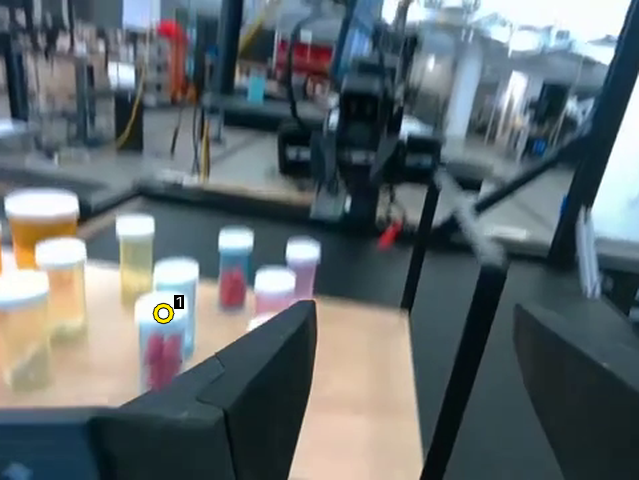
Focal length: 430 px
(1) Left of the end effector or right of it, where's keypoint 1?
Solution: left
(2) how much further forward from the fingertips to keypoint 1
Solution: 108 mm
